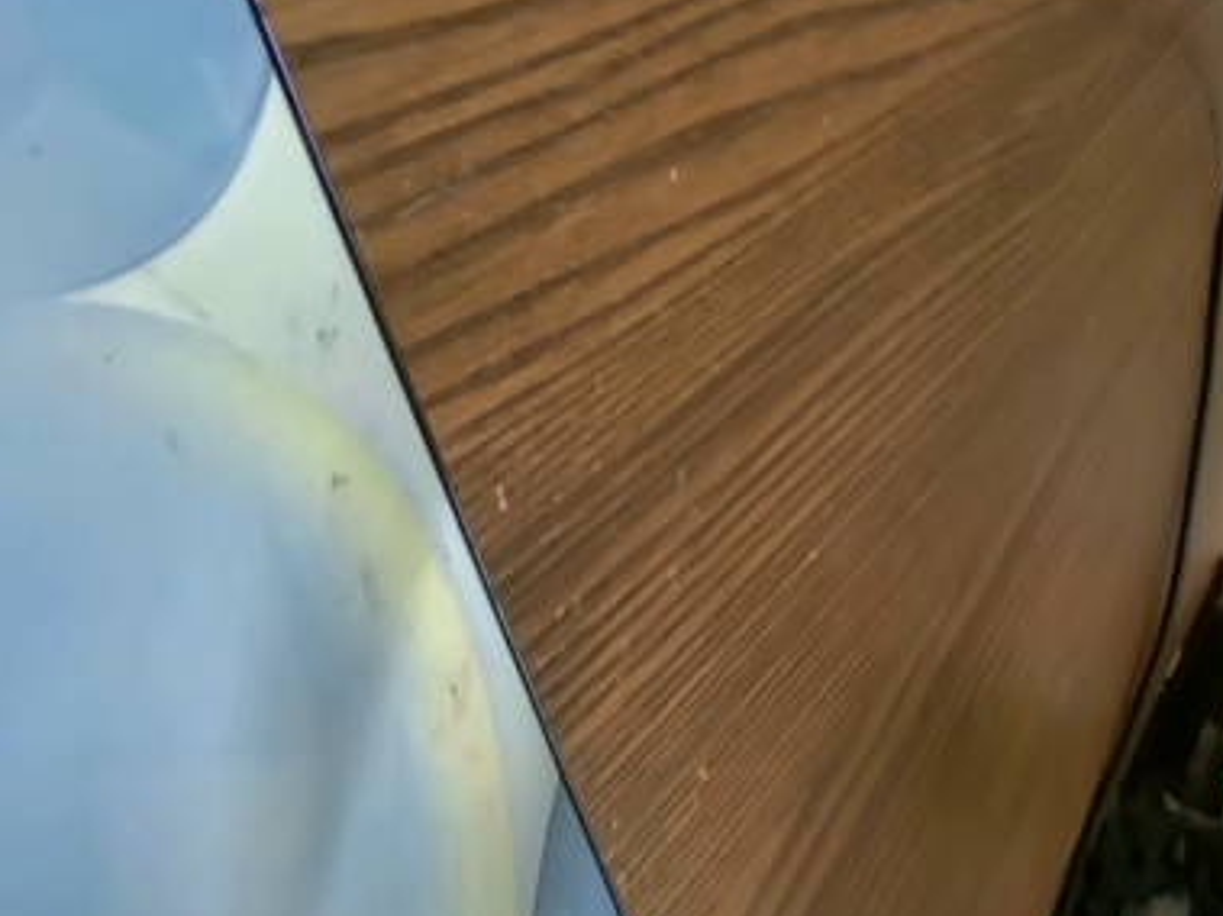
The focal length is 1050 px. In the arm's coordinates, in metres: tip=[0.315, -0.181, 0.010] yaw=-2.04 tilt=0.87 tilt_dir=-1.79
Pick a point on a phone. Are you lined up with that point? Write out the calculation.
Phone: at (75, 785)
Spot straight below the gripper: (437, 764)
Gap right in the image ≈ -0.037 m
Gap up in the image ≈ 0.015 m
Image right, in the arm's axes = (cos(yaw), sin(yaw)) = (cos(-2.04), sin(-2.04)) = (-0.452, -0.892)
Image up, in the arm's axes = (-sin(yaw), cos(yaw)) = (0.892, -0.452)
Move = gap right · image right + gap up · image up = -0.037 · (-0.452, -0.892) + 0.015 · (0.892, -0.452) = (0.030, 0.026) m
New position = tip + move = (0.315, -0.181) + (0.030, 0.026) = (0.345, -0.155) m
Distance to move = √(0.030² + 0.026²) = 0.040 m
Lined up (within 0.02 m)? 0.040 ≥ 0.02, so no
